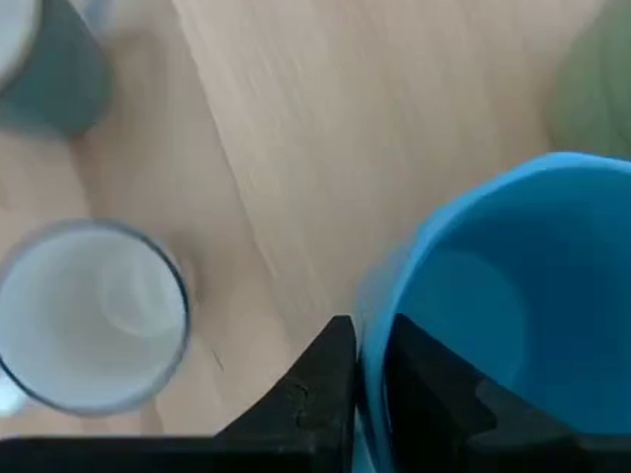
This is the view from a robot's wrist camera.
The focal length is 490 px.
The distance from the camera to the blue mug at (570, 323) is 13.8 cm.
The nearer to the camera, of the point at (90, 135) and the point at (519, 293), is the point at (519, 293).
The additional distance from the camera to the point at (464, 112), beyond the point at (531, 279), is 19.4 cm.
